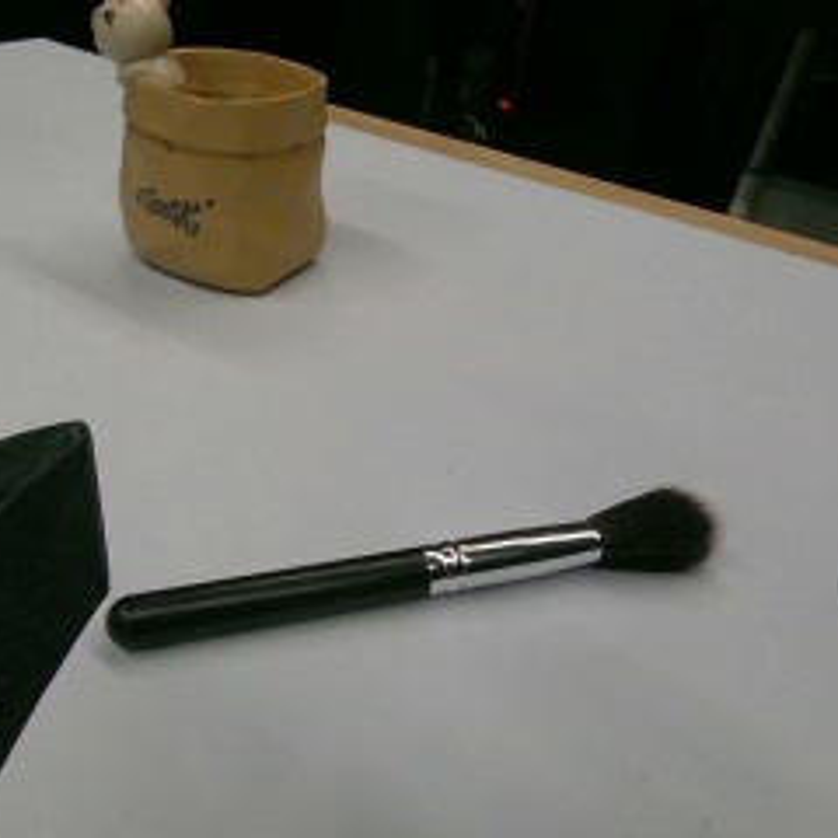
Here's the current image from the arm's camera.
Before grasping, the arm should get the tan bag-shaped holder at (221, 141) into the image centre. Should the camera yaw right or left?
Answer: left
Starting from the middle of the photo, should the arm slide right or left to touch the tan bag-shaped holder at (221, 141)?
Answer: left
